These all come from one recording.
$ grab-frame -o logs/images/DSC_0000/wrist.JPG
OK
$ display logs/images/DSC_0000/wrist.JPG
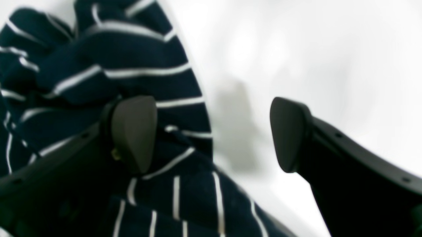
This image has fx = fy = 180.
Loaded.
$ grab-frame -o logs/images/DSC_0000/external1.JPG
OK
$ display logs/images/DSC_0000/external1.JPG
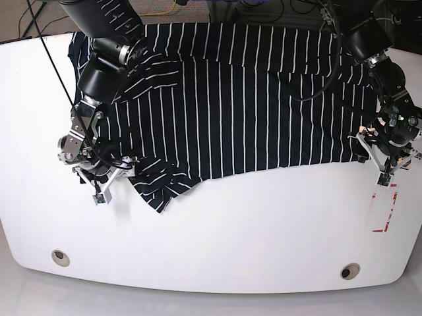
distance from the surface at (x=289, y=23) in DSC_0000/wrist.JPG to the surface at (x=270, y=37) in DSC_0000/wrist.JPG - 0.018 m
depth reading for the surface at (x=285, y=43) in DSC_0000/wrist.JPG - 0.140 m
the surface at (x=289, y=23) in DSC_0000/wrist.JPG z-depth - 0.139 m
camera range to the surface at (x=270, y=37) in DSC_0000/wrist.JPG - 0.141 m
